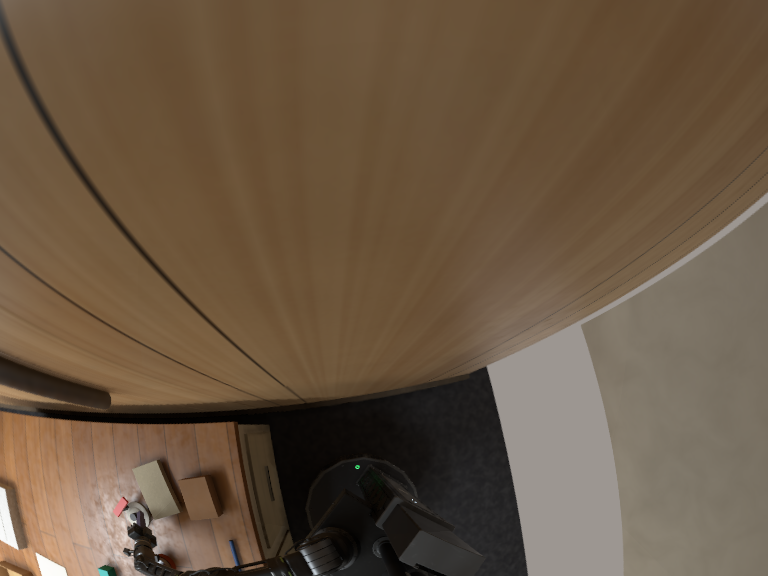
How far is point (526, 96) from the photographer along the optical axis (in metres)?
0.14

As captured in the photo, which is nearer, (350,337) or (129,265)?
(129,265)

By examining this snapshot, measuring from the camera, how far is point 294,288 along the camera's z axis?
0.30 meters

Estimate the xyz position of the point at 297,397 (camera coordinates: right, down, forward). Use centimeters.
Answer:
(-38.3, 48.5, 129.3)

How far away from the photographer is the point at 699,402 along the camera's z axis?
114.4 centimetres

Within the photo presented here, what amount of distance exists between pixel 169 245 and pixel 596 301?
91.3cm

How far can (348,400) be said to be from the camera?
1.70 meters

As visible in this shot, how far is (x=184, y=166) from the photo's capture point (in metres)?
0.14

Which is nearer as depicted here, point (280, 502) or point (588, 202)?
point (588, 202)

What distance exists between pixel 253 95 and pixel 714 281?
7.171 feet

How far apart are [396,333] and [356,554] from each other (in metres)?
0.79

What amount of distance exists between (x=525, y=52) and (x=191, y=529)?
145.9cm

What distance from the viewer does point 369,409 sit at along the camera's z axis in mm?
1784

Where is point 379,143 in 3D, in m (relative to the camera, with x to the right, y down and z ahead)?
(-0.002, -0.078, 0.157)

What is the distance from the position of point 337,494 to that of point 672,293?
230.7 centimetres

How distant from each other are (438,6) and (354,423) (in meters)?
1.90

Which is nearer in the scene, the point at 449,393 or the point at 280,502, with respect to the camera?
the point at 280,502

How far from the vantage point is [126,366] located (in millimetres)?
452

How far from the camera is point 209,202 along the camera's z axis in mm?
166

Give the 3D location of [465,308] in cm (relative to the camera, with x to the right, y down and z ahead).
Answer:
(12.9, 3.2, 48.4)

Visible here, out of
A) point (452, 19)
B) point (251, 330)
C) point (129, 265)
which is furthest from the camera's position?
point (251, 330)

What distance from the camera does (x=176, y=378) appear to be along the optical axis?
23.51 inches

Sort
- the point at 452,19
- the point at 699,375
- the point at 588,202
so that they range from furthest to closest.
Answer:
the point at 699,375 > the point at 588,202 > the point at 452,19
